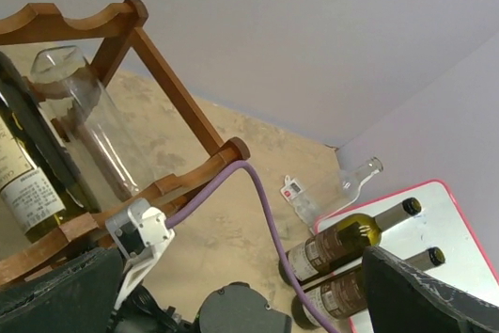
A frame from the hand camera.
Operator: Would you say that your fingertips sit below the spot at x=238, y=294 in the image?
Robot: no
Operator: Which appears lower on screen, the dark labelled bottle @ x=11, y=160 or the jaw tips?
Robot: the jaw tips
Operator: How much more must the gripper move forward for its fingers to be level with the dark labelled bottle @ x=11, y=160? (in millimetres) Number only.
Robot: 183
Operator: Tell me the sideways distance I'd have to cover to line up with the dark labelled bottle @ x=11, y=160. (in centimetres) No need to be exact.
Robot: left 22
